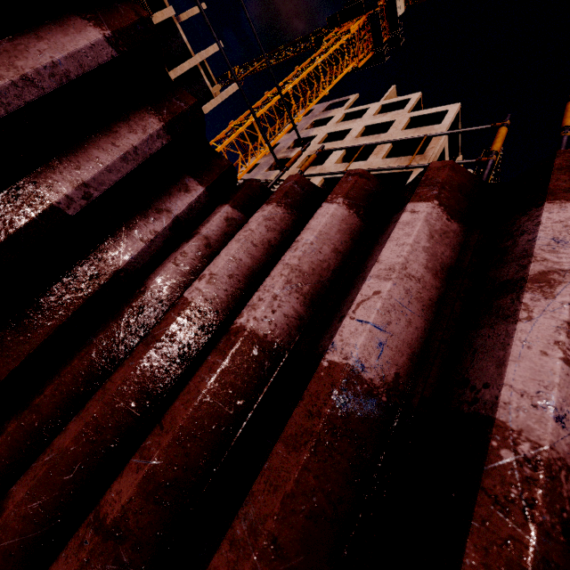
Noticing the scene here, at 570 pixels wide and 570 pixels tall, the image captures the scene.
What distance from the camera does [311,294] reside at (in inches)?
55.0

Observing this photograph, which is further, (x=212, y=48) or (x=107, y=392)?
(x=212, y=48)

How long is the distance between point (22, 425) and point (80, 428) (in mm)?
526

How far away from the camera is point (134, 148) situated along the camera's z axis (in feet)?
6.04

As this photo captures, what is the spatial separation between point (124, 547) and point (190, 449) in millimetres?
324

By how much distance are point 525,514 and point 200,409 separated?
98 cm

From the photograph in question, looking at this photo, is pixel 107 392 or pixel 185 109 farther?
pixel 185 109

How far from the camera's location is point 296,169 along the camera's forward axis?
25.5 metres

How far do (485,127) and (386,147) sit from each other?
2210 cm

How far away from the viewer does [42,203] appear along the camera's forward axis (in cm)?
157

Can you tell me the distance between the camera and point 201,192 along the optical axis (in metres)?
2.26

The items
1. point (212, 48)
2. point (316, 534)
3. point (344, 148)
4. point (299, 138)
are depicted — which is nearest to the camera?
point (316, 534)

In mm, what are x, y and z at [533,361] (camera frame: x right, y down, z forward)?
(660, 202, 758)

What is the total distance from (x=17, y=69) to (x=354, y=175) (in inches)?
72.2

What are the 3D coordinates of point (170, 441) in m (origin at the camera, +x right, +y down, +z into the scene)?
(-0.42, 0.58, 1.06)

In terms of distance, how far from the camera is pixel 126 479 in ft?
3.34

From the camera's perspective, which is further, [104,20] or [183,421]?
[104,20]

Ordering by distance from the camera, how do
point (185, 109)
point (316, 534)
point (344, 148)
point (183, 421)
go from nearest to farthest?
point (316, 534), point (183, 421), point (185, 109), point (344, 148)

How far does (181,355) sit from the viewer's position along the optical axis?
4.87 feet

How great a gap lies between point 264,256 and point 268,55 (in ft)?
204

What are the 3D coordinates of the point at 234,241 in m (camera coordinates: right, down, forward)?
(-0.32, -0.28, 1.83)

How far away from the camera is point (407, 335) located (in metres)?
1.05

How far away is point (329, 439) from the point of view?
2.83ft
